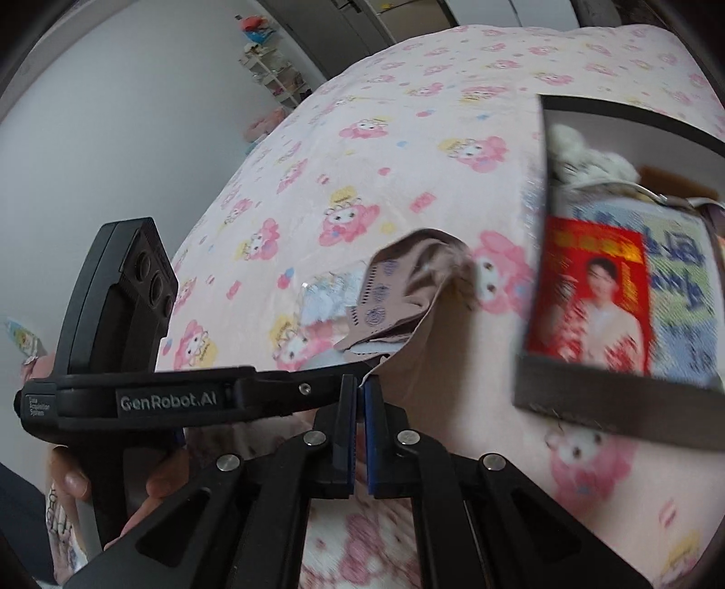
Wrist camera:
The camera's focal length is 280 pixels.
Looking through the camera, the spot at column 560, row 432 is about 14 centimetres away.
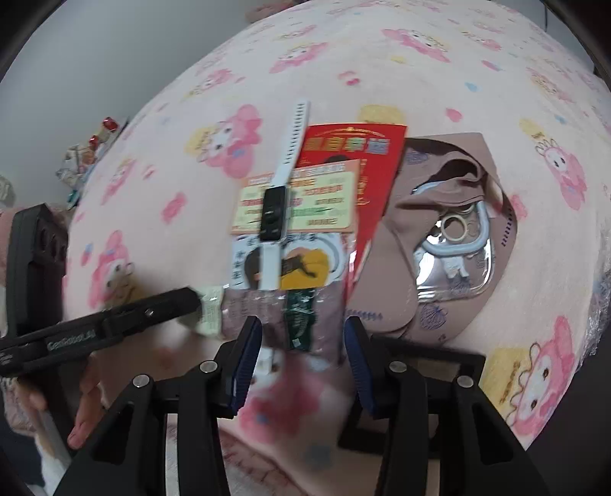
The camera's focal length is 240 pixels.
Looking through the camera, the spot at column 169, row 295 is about 13 centimetres away.
